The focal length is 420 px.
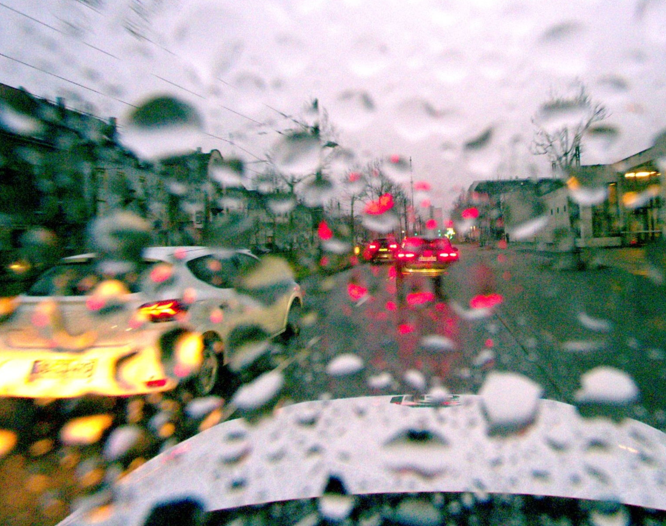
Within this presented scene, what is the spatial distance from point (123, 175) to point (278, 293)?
5736 cm

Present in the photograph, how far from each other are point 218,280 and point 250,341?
1108mm

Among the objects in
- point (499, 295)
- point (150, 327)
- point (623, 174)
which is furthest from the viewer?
point (623, 174)

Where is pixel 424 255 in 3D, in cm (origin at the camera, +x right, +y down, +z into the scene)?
(251, -19, 1125)

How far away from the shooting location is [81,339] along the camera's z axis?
12.0 ft

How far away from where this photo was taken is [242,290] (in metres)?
5.28

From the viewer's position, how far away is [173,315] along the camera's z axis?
396 centimetres

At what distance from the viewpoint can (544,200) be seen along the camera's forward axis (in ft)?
144

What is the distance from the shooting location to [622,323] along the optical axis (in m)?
5.81

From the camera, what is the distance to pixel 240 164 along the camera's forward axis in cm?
2279

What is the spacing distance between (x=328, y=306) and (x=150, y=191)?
58016 millimetres

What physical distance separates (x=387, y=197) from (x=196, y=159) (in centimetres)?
1736

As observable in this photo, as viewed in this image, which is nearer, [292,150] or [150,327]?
[150,327]

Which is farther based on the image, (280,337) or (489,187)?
(489,187)

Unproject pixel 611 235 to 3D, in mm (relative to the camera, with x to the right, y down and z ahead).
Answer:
(18262, -1669, 24874)

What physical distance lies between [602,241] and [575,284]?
18.5m

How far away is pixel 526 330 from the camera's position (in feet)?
20.5

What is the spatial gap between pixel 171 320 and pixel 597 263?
15.0 m

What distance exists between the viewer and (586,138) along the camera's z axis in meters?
14.7

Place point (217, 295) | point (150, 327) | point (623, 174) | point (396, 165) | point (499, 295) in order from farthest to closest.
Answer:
point (396, 165), point (623, 174), point (499, 295), point (217, 295), point (150, 327)

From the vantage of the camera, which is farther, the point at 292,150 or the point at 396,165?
the point at 396,165

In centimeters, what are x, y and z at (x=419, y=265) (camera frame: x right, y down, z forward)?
(237, 6, 1130)

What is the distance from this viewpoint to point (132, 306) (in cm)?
377
